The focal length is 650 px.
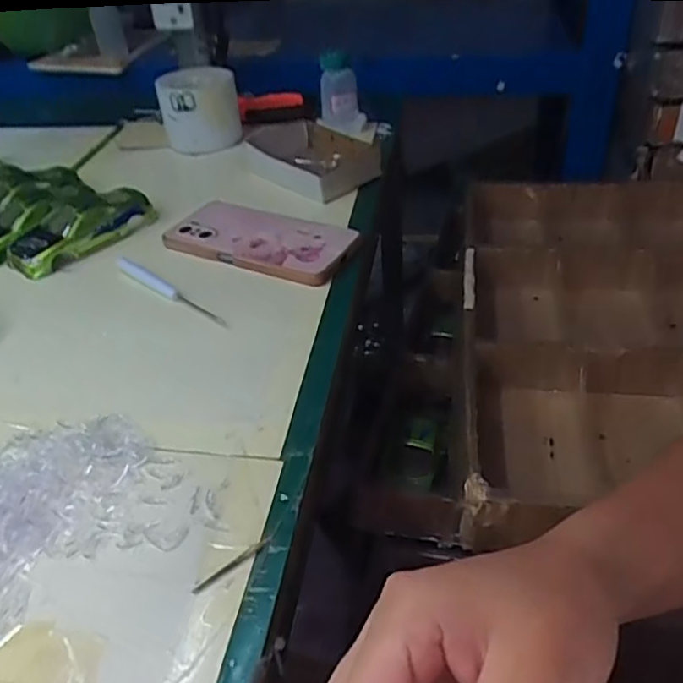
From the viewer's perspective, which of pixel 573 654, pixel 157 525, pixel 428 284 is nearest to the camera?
pixel 573 654

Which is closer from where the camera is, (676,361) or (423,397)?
(676,361)

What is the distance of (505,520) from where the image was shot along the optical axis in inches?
15.39

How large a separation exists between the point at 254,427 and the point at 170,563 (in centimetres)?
9.6

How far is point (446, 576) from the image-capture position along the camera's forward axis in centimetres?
19.9

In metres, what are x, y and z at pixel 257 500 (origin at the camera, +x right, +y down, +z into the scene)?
(-0.044, 0.084, 0.343)

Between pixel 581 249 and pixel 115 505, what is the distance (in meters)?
0.46

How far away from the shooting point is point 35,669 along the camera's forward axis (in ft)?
0.91

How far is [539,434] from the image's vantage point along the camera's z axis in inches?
18.80

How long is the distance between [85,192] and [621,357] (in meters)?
0.48

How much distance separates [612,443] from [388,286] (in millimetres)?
769

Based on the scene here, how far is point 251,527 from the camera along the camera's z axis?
0.33 metres

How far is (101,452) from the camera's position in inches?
14.57

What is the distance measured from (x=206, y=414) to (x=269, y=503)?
0.08 m

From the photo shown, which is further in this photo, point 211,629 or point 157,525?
point 157,525

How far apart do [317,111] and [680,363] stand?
1.477 ft

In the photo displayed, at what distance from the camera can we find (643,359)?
0.48 m

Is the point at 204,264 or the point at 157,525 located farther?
the point at 204,264

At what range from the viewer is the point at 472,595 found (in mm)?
194

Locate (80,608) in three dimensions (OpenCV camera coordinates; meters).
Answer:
(-0.120, 0.123, 0.299)

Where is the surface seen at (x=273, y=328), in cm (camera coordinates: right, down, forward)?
(-4.8, -0.9, 45.9)

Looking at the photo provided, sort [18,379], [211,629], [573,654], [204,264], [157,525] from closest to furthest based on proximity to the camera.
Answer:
1. [573,654]
2. [211,629]
3. [157,525]
4. [18,379]
5. [204,264]

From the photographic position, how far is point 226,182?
65.9 centimetres
